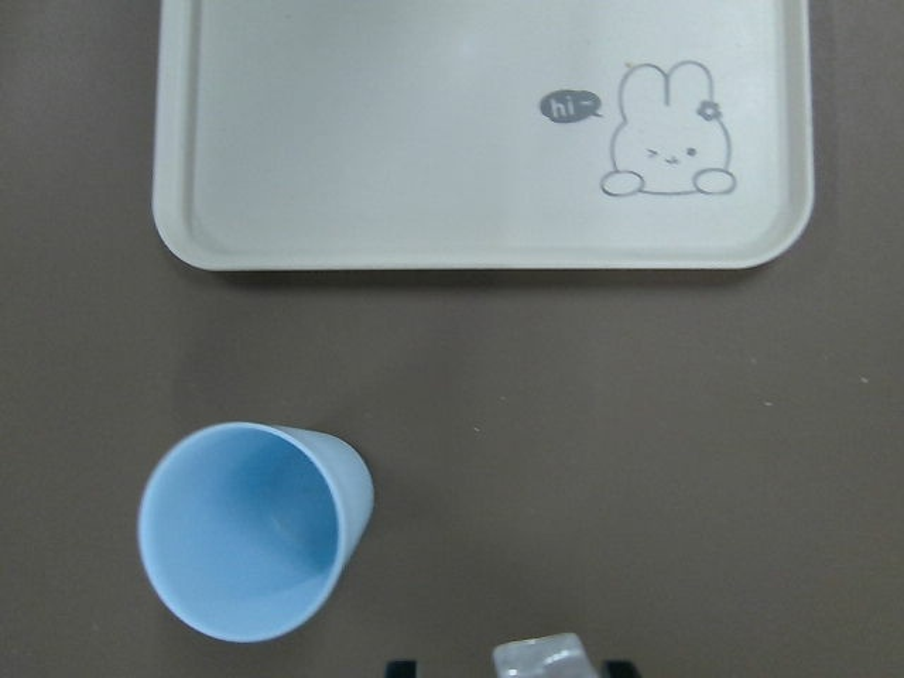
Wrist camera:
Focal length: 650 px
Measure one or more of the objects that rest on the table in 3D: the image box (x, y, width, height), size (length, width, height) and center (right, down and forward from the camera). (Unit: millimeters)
- light blue cup: [138, 422, 235, 221], [79, 73, 81], [-71, 71, 273] mm

